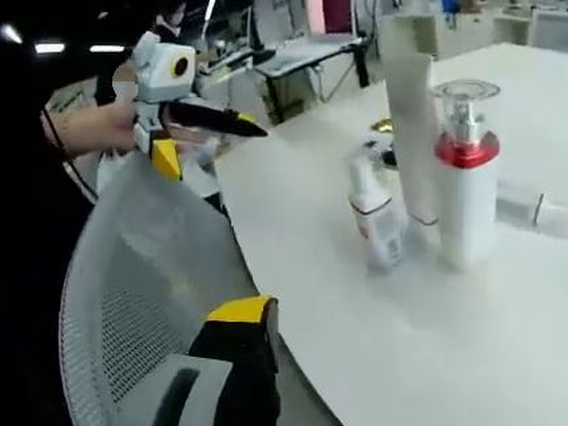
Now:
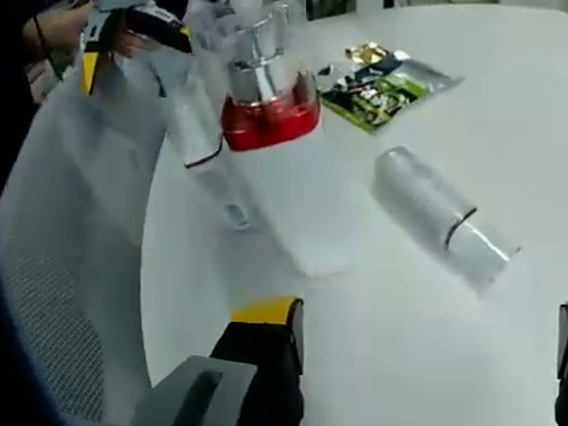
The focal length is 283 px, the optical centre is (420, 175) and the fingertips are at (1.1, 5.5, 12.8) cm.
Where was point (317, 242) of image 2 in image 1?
[480, 238]
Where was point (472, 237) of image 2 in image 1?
[551, 211]
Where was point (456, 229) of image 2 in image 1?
[539, 209]
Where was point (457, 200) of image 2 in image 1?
[530, 193]
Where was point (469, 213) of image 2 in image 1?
[541, 197]
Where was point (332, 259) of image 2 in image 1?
[483, 250]
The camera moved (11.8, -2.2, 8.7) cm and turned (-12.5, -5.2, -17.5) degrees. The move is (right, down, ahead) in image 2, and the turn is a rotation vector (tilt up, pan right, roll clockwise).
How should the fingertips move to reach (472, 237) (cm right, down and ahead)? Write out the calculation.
In image 1: (551, 211)
Lens distortion: too large to triangulate
Estimated depth ≈ 17.5 cm
Right of the camera ≈ 3.3 cm
Down from the camera ≈ 4.0 cm
From the fingertips = (right, down, depth) − fingertips = (3.3, 4.0, 17.5) − (1.1, 5.5, 12.8) = (2.2, -1.5, 4.7) cm
Between the fingers? no
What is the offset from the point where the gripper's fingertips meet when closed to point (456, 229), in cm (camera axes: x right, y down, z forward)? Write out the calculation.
In image 1: (539, 209)
Lens distortion: too large to triangulate
Estimated depth ≈ 17.7 cm
Right of the camera = (x − centre x) × depth ÷ focal length = (456 − 420) × 17.7 ÷ 283 = 2.3 cm
Down from the camera = (y − centre y) × depth ÷ focal length = (229 − 175) × 17.7 ÷ 283 = 3.4 cm
From the fingertips = (right, down, depth) − fingertips = (2.3, 3.4, 17.7) − (1.1, 5.5, 12.8) = (1.2, -2.1, 4.9) cm
Between the fingers? no
